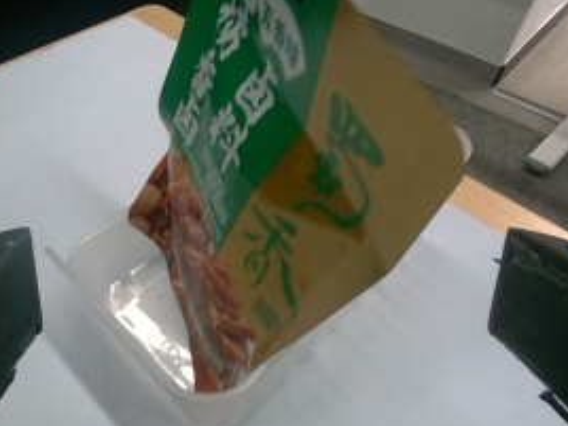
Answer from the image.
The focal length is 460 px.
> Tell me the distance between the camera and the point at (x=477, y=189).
around 16.7 inches
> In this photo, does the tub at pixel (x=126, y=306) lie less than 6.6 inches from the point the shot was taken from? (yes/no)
no
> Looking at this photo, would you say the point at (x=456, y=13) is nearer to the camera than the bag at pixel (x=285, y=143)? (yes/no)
no
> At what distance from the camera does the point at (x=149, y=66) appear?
around 18.9 inches
